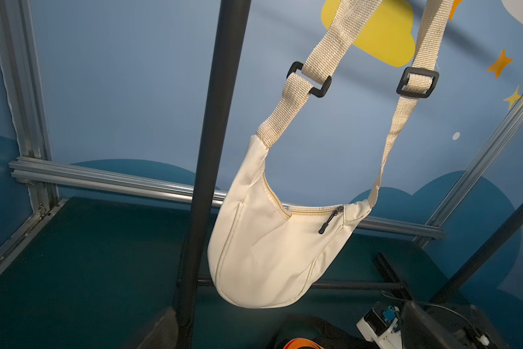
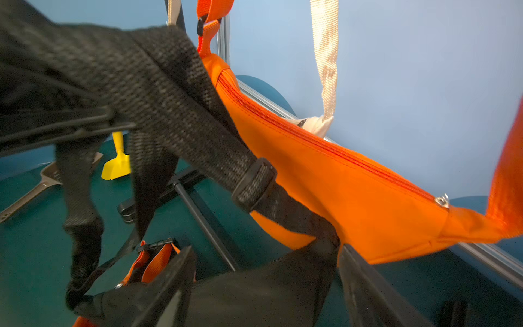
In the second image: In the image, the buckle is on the left.
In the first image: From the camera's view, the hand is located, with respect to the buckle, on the left.
